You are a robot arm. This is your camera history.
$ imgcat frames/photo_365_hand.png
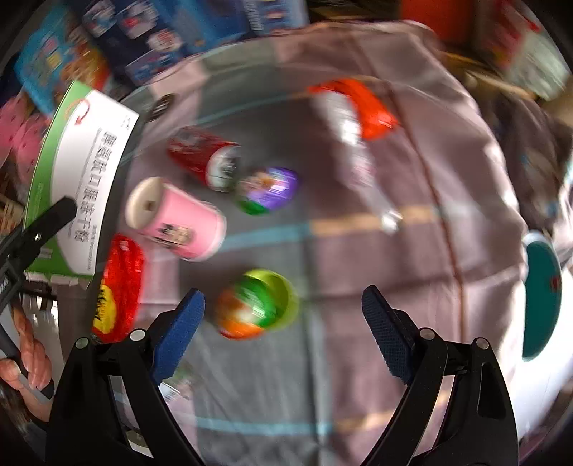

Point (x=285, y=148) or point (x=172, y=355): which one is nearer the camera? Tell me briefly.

The nearer one is point (x=172, y=355).

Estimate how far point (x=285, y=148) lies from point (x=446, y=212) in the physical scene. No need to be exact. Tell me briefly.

approx 0.20m

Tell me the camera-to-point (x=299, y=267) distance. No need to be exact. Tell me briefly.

Maybe 0.21m.

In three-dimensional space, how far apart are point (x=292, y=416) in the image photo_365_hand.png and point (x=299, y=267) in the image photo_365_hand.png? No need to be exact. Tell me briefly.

Looks like 0.16m.

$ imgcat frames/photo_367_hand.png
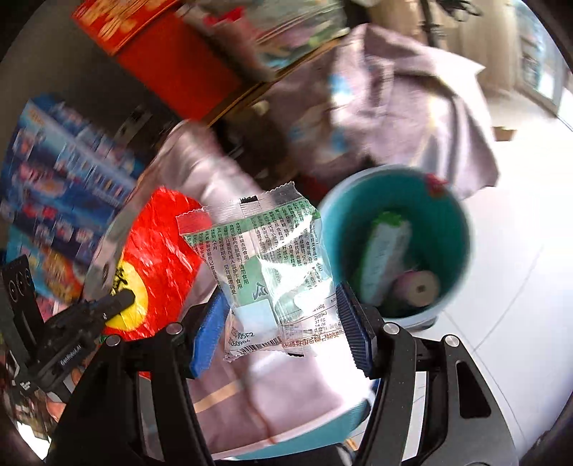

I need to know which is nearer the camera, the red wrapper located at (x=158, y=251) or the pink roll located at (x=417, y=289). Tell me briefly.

Pretty sure it's the red wrapper.

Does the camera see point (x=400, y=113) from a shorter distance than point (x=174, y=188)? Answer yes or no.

yes

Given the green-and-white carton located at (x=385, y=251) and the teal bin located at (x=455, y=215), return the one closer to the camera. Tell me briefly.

I'd say the teal bin.

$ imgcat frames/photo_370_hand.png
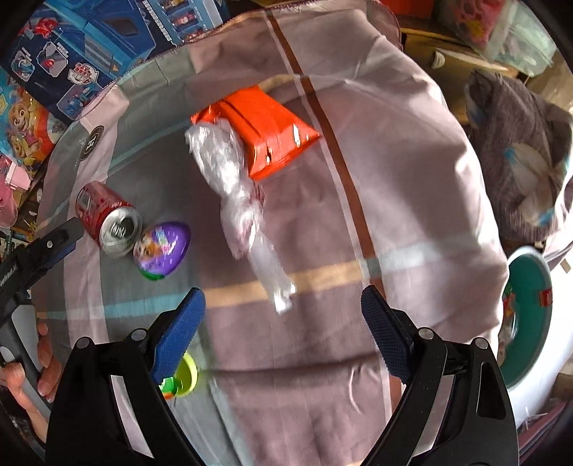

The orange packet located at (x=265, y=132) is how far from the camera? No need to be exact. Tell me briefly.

Looks like 0.16m.

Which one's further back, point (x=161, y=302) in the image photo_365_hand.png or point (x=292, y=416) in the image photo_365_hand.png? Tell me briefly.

Point (x=161, y=302) in the image photo_365_hand.png sits farther back.

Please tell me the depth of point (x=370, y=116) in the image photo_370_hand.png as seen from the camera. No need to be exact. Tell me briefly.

It's 0.17m away.

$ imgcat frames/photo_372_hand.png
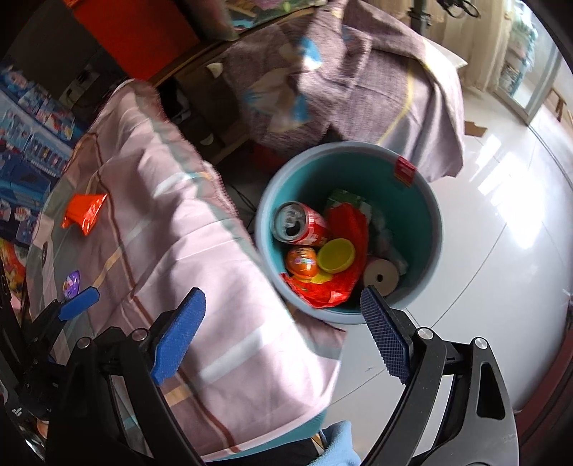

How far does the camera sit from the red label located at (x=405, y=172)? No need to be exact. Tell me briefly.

Maybe 0.26m.

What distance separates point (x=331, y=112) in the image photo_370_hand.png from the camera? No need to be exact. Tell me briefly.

The camera is 0.18m from point (x=331, y=112) in the image photo_370_hand.png.

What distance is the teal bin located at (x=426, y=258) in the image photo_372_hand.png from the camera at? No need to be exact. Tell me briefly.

Approximately 0.22m.

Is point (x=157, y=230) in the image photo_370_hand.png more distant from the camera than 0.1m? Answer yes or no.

yes

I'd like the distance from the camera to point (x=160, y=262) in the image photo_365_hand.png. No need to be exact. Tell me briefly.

It's roughly 0.24m from the lens.

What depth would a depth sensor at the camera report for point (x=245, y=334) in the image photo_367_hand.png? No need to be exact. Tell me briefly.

I'd estimate 0.11m.

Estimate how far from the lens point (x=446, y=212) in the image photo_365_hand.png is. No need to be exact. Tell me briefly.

Roughly 0.19m from the viewpoint.

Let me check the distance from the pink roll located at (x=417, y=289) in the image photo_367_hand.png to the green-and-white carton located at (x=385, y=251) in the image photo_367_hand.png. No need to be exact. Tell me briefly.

I'd say 0.09m.

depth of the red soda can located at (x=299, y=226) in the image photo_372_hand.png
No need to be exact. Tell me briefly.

It's about 0.27m away.

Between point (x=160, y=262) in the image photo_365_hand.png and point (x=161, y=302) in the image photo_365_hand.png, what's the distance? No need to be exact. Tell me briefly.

About 0.05m.

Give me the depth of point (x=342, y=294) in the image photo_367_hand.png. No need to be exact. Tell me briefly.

Close to 0.10m.

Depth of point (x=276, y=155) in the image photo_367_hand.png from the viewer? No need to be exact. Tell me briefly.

About 0.71m.

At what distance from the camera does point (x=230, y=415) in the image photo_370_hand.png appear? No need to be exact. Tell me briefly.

Maybe 0.14m.

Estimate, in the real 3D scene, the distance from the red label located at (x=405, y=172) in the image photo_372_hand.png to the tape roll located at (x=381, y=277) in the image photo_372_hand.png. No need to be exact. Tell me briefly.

It comes to 0.15m.

